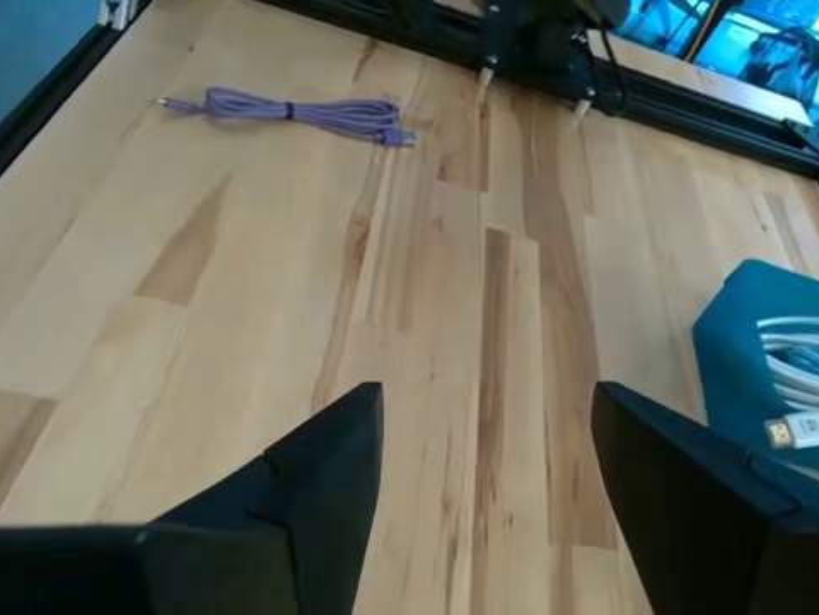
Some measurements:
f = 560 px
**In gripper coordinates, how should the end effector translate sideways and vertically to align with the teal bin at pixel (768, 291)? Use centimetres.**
right 21.6 and down 6.8

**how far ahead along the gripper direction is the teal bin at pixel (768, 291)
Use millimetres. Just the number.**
270

